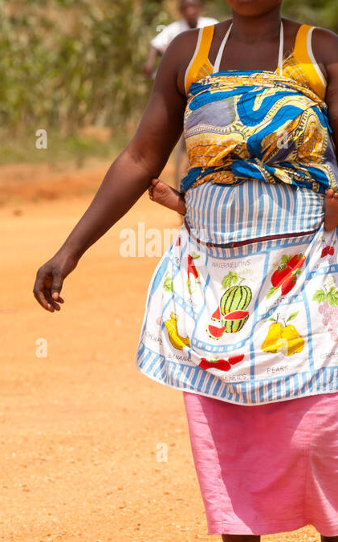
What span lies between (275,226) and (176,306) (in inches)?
15.6

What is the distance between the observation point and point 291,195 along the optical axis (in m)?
7.19

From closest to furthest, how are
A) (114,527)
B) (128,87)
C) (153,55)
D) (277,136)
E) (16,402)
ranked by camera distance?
(277,136) < (114,527) < (16,402) < (153,55) < (128,87)

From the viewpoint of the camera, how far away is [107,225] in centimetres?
773

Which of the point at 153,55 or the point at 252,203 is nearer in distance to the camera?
the point at 252,203

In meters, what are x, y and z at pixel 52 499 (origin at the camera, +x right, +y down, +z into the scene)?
(-0.42, 0.83, 10.50)

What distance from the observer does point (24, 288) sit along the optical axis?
733 inches

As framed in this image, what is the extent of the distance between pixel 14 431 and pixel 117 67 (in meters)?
24.4

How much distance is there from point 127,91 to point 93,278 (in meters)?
16.6

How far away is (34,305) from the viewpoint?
58.2ft

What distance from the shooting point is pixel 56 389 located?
1366cm

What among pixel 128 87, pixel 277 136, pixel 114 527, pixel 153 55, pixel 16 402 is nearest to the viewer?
pixel 277 136

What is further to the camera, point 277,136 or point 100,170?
point 100,170

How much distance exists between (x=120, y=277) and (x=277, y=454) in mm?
12175

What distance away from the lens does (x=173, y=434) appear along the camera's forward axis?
40.2 ft

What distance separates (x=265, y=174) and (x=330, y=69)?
0.35 meters

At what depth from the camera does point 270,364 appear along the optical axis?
7.12 m

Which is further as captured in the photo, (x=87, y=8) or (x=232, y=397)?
(x=87, y=8)

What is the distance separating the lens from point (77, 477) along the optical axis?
11.0m

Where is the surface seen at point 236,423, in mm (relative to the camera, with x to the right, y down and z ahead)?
(172, 389, 7343)

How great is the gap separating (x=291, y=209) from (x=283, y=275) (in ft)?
0.54

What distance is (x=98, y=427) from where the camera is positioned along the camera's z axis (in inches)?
487

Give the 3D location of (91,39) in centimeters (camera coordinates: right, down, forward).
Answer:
(-97, -290, 3613)
